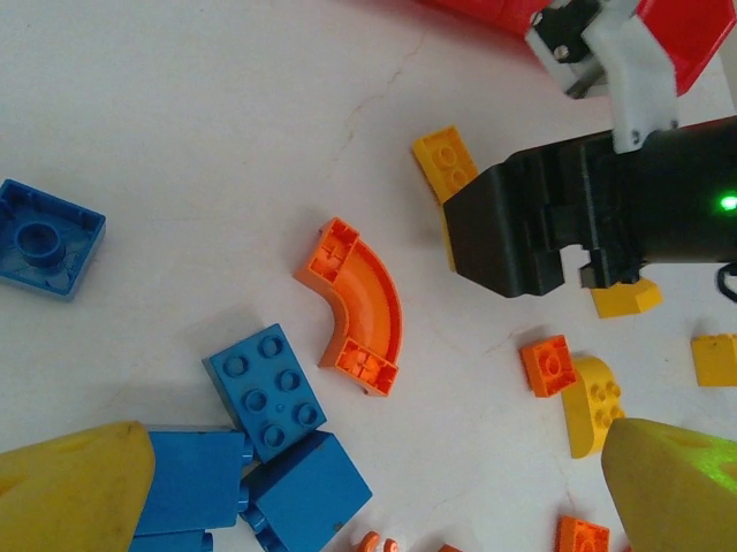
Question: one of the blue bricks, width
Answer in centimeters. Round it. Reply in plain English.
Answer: 3 cm or so.

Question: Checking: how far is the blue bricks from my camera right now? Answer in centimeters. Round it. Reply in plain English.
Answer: Its depth is about 19 cm.

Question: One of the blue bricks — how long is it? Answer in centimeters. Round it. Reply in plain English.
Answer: close to 5 cm

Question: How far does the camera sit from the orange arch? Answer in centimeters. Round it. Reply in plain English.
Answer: 22 cm.

